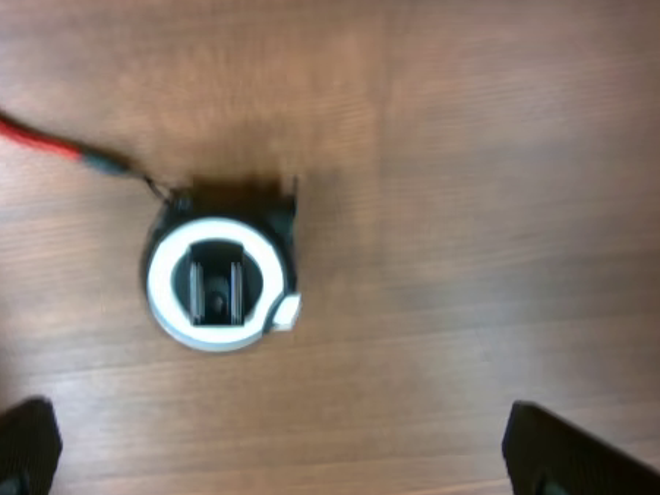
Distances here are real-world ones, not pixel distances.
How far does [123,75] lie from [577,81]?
16.3 centimetres

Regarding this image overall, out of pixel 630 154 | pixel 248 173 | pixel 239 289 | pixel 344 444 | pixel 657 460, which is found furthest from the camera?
pixel 657 460

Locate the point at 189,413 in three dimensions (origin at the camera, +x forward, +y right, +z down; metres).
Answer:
(0.207, -0.063, 0.075)

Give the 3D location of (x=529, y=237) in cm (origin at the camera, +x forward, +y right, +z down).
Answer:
(20.1, 8.0, -0.4)

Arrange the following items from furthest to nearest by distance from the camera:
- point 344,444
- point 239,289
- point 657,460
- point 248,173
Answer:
point 657,460, point 344,444, point 248,173, point 239,289

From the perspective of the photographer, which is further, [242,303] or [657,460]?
[657,460]

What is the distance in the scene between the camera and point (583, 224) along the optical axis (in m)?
0.203

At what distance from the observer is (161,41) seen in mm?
156

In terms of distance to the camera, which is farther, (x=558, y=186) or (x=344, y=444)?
(x=344, y=444)

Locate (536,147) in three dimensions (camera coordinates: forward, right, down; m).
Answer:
(0.188, 0.078, -0.038)

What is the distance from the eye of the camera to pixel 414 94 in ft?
0.574

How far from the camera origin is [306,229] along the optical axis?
0.610 feet

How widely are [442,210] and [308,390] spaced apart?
0.097 meters

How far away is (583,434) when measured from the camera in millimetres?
80

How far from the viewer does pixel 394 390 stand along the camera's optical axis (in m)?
0.218

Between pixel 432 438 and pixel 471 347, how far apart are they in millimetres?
51

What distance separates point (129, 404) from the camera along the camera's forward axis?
0.661 ft

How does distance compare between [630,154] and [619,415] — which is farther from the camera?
[619,415]

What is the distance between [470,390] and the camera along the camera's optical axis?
8.81 inches

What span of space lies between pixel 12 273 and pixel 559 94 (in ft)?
0.719

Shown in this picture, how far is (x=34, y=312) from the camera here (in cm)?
18.1

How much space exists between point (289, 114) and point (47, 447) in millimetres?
127

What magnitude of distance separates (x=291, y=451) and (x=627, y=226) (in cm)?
17.5
